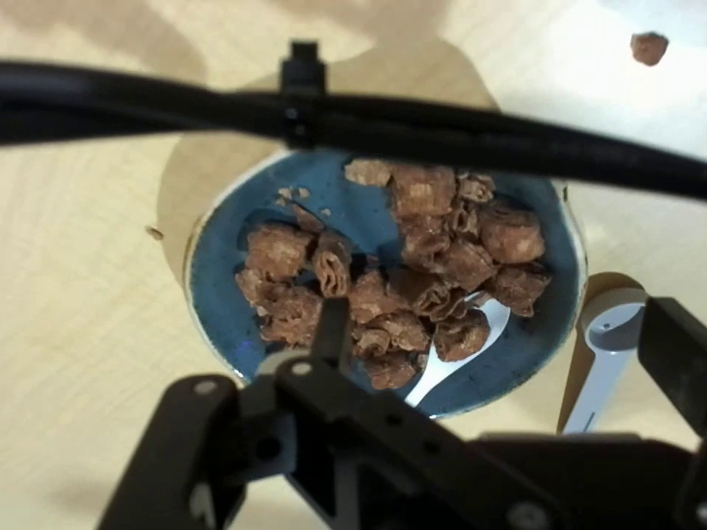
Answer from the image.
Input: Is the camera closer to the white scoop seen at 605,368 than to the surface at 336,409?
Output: No
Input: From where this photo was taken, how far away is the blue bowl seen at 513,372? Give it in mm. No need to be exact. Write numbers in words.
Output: Two hundred ninety millimetres
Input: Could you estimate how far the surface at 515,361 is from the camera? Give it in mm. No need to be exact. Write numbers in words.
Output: Two hundred eighty-nine millimetres
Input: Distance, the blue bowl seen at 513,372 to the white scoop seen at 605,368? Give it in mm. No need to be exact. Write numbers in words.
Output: Seventy-four millimetres
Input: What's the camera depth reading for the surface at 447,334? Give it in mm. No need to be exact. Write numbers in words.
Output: Two hundred seventy-eight millimetres
